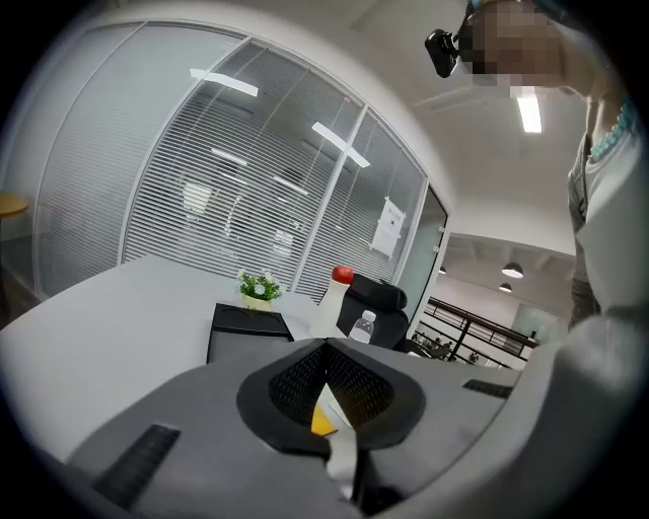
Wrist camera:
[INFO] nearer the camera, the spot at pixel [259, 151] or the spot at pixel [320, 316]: the spot at pixel [320, 316]
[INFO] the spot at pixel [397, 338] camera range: 0.665 m
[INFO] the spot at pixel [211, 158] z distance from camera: 0.631 m
